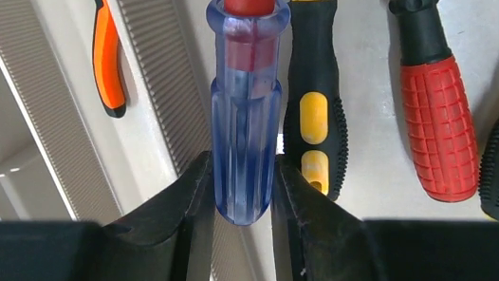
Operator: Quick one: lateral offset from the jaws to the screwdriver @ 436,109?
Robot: 7.0 centimetres right.
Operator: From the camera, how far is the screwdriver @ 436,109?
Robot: 13.3 centimetres, roughly.
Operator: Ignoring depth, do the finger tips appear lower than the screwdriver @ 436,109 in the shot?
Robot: Yes.
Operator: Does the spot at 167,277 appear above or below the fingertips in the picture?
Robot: The spot at 167,277 appears below the fingertips in the picture.
